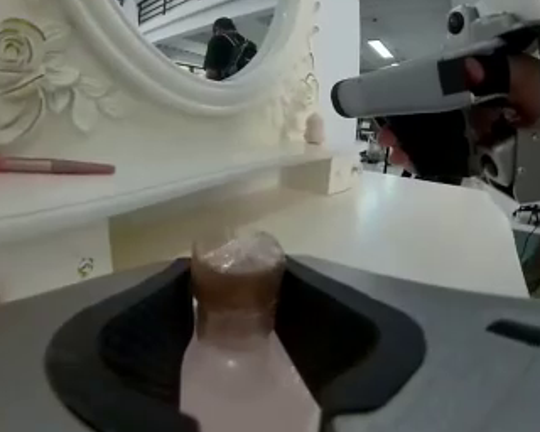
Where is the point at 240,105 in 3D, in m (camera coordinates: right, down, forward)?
(-0.043, -0.167, 0.362)

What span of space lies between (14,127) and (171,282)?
21.9 cm

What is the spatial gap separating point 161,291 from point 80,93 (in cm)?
23.1

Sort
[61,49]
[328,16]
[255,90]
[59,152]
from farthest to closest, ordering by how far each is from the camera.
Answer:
[328,16] → [255,90] → [59,152] → [61,49]

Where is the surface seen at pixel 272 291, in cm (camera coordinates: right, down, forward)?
(0.1, 2.7, 9.5)

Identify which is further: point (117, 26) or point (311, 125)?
point (311, 125)

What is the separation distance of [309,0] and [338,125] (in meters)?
0.393

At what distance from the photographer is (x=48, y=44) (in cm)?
14.0

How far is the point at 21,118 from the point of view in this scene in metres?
0.150

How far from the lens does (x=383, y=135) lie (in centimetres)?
17.2

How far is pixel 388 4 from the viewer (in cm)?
253.7

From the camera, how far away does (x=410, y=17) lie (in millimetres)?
2927

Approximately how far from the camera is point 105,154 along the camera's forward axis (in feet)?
0.768

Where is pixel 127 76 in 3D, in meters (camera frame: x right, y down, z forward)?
(-0.150, -0.140, 0.213)

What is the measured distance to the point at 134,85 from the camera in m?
0.224

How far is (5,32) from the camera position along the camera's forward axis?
10.6 cm

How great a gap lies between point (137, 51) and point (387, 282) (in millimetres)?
286

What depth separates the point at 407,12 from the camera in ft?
9.102

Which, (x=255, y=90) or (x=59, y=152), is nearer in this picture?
(x=59, y=152)

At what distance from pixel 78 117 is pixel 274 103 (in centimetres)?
34.7

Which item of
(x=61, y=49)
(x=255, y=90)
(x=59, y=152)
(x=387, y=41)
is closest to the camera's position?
(x=61, y=49)

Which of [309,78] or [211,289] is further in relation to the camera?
[309,78]

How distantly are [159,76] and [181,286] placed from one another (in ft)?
0.822
